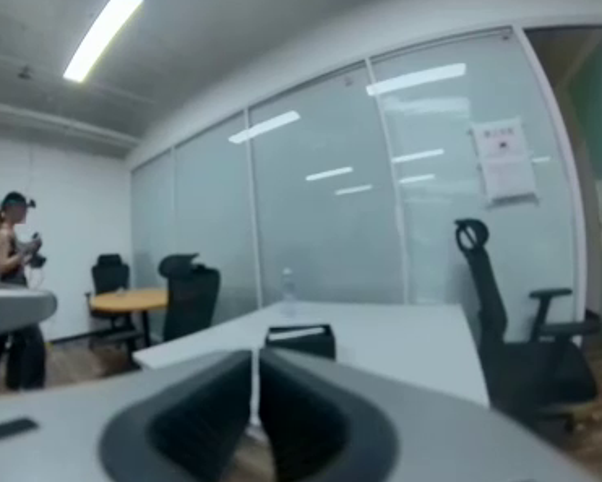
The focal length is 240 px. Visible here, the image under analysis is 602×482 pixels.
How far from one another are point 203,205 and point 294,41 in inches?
69.55

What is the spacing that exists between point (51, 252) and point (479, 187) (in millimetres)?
4280

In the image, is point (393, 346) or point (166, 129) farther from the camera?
point (166, 129)

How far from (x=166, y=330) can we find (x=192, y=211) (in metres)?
1.38

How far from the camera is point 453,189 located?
4.475 feet

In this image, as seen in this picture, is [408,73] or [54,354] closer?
[408,73]

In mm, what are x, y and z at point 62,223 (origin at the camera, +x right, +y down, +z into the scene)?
(-3081, -217, 2257)

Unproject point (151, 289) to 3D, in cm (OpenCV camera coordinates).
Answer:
(-154.3, 52.9, 222.2)

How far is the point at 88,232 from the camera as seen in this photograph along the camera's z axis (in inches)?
100.54

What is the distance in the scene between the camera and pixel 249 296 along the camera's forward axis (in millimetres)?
2023

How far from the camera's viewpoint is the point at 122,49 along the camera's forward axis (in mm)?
1850

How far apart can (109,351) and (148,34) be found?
11.911 feet

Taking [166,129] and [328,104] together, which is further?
[166,129]

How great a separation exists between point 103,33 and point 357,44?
202.0cm

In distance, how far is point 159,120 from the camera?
8.761 ft

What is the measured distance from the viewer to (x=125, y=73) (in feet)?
7.34

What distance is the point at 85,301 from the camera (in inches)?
96.02

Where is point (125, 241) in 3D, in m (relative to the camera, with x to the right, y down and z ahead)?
(-2.545, 0.015, 2.990)

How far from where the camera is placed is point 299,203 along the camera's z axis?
1.81m

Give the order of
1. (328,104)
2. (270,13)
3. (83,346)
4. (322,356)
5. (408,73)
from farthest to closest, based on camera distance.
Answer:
(83,346) > (270,13) > (328,104) > (408,73) > (322,356)

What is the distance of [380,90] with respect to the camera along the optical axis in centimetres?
152.2

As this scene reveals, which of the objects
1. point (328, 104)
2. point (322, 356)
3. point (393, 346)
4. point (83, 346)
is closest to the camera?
point (322, 356)

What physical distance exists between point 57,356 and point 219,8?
4.14m
